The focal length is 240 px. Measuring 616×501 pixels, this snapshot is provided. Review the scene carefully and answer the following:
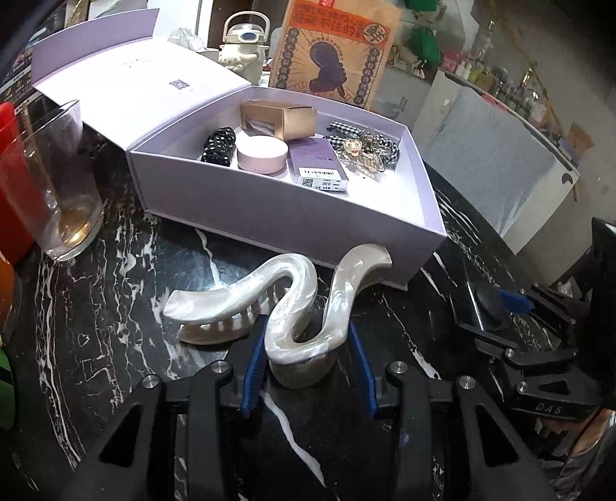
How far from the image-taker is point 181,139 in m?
0.17

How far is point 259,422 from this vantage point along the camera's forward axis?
98 millimetres

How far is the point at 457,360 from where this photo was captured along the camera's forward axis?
0.449 ft

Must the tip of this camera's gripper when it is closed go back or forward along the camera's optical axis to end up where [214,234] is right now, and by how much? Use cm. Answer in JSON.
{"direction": "forward", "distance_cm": 3.2}

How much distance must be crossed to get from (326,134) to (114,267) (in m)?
0.29

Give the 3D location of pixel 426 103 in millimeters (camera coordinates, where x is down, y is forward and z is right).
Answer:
(-1137, 1263, 863)

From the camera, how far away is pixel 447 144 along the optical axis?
65.4 cm

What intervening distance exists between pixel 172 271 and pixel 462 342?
20.4 cm

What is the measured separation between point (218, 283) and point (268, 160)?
0.392 ft

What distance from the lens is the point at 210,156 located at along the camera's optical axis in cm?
17.5

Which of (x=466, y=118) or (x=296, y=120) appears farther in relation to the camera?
(x=466, y=118)

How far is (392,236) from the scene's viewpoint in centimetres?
12.9

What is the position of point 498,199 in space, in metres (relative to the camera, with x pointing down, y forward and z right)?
(-0.207, 0.579, 0.639)

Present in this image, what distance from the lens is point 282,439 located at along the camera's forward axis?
9.5 centimetres

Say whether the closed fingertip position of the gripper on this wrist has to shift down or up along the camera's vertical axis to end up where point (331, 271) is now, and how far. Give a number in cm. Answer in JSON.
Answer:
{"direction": "up", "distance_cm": 2.7}

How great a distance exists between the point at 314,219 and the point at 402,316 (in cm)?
9.0

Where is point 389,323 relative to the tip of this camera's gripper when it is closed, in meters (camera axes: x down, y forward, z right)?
(0.007, 0.017, 0.055)

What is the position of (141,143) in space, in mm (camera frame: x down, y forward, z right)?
(-88, 129, -124)

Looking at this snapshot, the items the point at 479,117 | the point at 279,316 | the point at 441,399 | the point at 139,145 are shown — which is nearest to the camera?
the point at 441,399

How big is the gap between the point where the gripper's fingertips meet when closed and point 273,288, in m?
0.03

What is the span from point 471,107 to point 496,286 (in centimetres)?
77.1

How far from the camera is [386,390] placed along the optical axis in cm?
6.8

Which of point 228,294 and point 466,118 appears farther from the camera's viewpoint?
point 466,118

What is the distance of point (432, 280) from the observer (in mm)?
178

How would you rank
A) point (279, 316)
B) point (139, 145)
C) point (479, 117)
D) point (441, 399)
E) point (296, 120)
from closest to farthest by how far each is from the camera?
point (441, 399) → point (279, 316) → point (139, 145) → point (296, 120) → point (479, 117)

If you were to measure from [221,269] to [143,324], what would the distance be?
63 millimetres

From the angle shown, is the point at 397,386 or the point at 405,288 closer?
the point at 397,386
